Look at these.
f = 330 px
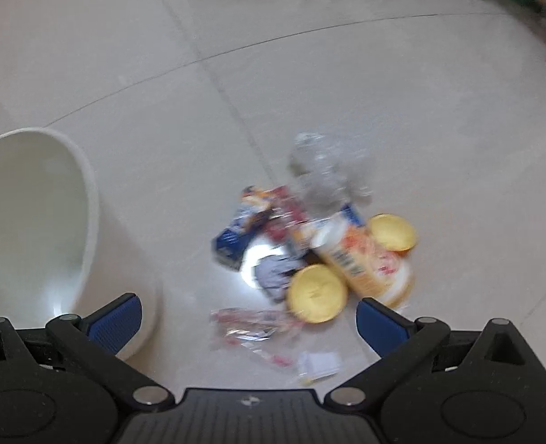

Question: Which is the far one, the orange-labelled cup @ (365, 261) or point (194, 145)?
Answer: point (194, 145)

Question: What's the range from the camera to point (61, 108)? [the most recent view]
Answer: about 59.8 cm

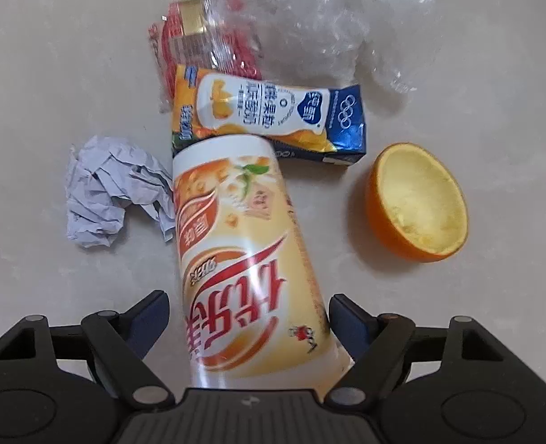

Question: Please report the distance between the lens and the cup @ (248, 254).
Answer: about 11.4 cm

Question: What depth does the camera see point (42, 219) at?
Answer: about 17.2 cm

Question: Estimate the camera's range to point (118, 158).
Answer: about 16.3 cm

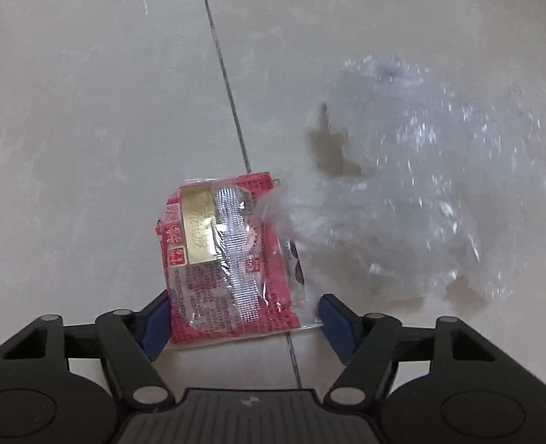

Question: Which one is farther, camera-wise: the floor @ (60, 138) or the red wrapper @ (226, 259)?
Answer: the floor

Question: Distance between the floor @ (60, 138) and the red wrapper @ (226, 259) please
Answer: about 12.3 cm

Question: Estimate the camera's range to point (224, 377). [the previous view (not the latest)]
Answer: about 10.0 cm

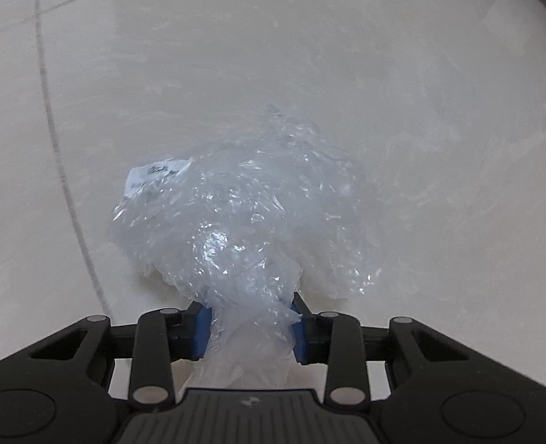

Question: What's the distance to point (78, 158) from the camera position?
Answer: about 21.0 cm

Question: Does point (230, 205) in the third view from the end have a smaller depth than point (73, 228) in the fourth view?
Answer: yep

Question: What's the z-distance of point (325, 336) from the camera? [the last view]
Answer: about 9.7 cm

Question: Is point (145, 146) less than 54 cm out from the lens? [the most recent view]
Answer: yep

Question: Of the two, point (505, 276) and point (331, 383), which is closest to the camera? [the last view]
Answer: point (331, 383)

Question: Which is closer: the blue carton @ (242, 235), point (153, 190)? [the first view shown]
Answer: the blue carton @ (242, 235)

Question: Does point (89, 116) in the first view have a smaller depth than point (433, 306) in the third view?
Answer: nope

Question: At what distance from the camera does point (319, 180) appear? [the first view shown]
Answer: about 48.6 cm

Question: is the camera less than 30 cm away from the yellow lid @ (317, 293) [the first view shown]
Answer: nope

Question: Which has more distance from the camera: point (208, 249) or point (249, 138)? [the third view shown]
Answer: point (249, 138)

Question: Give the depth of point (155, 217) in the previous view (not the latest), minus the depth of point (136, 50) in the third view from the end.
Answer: -4.0 cm

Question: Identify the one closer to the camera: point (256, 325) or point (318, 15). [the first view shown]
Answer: point (256, 325)

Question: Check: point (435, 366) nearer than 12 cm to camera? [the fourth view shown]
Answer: yep

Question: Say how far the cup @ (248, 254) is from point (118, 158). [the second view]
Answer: about 10.0 cm

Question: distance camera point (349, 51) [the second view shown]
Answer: about 16.8 cm

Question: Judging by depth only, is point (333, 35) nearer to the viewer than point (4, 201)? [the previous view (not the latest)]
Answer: nope

